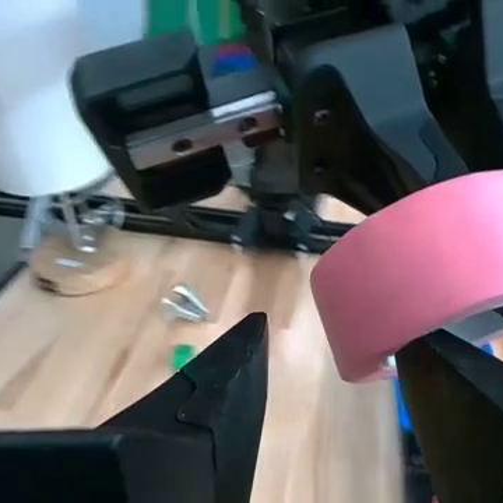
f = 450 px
For the next grasp on the pink tape, shift left or shift right?
Right, no doubt.

Estimate depth: the pink tape. Measure in metres.
Looks like 0.090 m.

